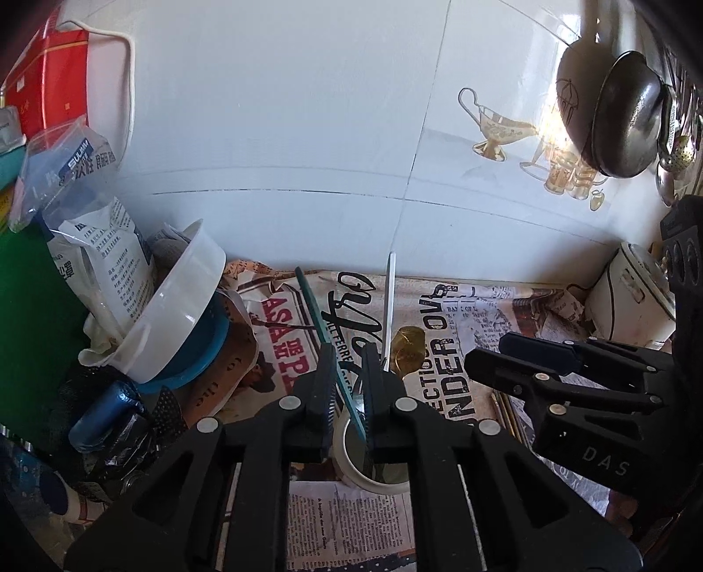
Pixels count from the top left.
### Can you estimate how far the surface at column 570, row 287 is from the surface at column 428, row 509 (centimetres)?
The estimated distance from the surface at column 570, row 287 to the surface at column 428, row 509 is 62.9 cm.

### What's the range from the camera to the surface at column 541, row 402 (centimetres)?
The camera is separated from the surface at column 541, row 402 by 7.4 cm.

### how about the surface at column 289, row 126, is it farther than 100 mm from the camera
Yes.

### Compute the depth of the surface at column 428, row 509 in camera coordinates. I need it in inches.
The distance between the lens and the surface at column 428, row 509 is 1.6 in.

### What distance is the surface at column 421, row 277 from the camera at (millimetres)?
The range from the camera to the surface at column 421, row 277 is 411 mm.

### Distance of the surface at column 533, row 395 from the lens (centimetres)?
From where the picture was taken, the surface at column 533, row 395 is about 8.2 cm away.

